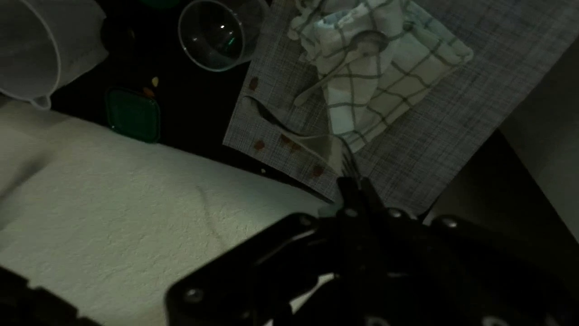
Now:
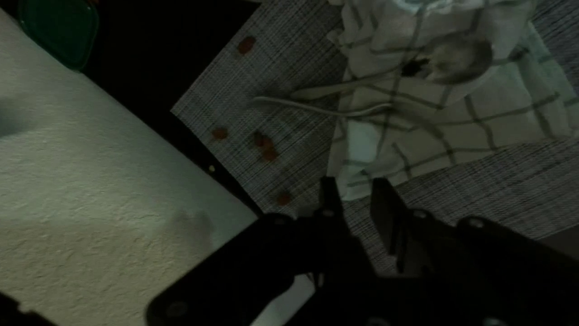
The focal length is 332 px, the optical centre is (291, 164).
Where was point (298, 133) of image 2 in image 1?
[308, 124]
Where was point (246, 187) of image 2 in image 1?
[290, 174]
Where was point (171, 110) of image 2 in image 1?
[223, 143]
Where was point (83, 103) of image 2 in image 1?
[169, 161]
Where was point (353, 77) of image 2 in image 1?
[323, 75]
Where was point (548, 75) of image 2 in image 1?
[432, 30]
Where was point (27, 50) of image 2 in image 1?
[124, 143]
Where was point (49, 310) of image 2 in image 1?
hidden
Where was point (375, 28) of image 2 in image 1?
[320, 44]
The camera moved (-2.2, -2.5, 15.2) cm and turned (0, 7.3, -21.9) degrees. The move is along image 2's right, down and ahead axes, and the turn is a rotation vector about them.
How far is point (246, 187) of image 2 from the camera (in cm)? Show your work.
In image 1: (290, 174)
Lens distortion: small
Corrected for the turn = (290, 174) rotated by (0, -7.3, 21.9) degrees = (245, 165)
Disparity in y = 165 − 187 = -22 px
Pixels from centre = 165 − 164 = 1 px
Depth = (focal length × move down − pixels from centre × move ahead) / disparity = (332 × (-2.5) − 1 × 15.2) / (-22) = (-830 − 15.2) / (-22) = -845.2 / (-22) = 38.4 cm
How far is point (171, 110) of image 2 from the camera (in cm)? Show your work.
In image 1: (223, 143)
Lens distortion: small
Corrected for the turn = (223, 143) rotated by (0, -7.3, 21.9) degrees = (192, 110)
Disparity in x = 192 − 171 = 21 px
Pixels from centre = 192 − 291 = -99 px
Depth = (focal length × move right − pixels from centre × move ahead) / disparity = (332 × (-2.2) − (-99) × 15.2) / 21 = (-730.4 − (-1504.8)) / 21 = 774.4 / 21 = 36.9 cm
